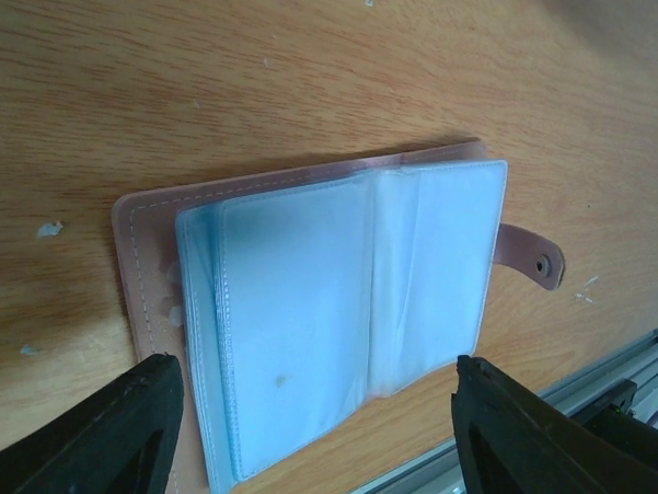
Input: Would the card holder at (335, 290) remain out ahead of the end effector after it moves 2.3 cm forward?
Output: yes
